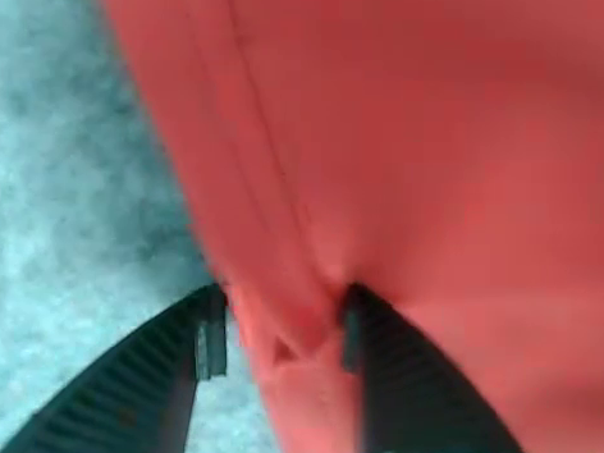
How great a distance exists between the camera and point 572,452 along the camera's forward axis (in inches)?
6.03

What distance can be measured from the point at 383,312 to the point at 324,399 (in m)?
0.03

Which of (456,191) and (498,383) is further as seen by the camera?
(498,383)

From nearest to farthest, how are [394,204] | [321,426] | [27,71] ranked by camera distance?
[27,71] < [394,204] < [321,426]

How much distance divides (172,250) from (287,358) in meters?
0.04

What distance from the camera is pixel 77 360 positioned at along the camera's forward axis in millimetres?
129

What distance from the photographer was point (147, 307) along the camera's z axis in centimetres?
12.6

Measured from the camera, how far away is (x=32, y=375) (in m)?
0.13

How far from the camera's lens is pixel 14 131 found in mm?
102

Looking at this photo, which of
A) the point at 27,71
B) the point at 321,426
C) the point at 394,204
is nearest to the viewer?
the point at 27,71

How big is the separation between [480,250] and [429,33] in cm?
4.8

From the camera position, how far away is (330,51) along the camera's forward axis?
10.4 cm

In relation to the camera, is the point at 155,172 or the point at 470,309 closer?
the point at 155,172

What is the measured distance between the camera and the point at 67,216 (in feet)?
0.37

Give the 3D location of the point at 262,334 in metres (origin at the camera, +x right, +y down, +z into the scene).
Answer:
(-0.009, 0.024, 0.127)

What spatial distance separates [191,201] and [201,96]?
21 mm

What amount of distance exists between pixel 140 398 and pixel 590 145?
98mm

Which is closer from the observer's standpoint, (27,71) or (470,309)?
(27,71)

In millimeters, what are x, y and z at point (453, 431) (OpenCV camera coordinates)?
(22, 30, 89)

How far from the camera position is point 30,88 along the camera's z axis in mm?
99

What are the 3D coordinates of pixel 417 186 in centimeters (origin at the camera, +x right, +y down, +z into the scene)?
(2.3, -0.8, 11.9)

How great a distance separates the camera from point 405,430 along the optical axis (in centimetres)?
8.9
